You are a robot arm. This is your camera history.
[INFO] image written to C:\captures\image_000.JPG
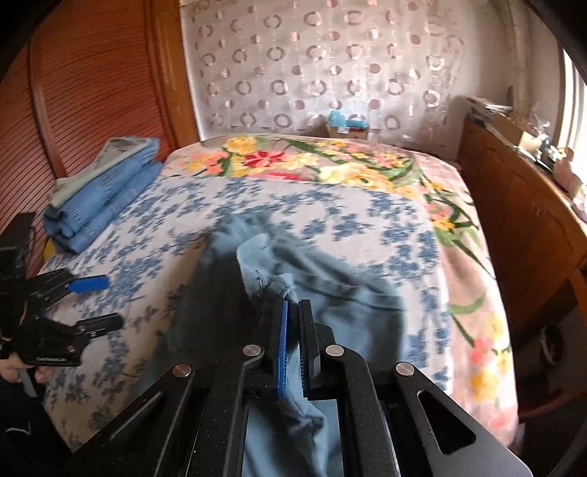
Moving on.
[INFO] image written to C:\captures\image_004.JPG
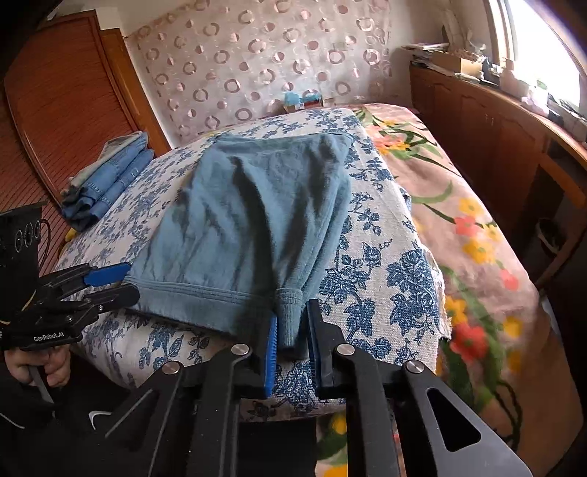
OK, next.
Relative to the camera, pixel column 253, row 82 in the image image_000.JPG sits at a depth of 147 cm.
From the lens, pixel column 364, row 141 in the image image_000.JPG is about 113 cm away.
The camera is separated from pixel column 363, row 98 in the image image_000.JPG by 141 cm.
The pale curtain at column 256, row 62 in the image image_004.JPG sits 138 cm from the camera.
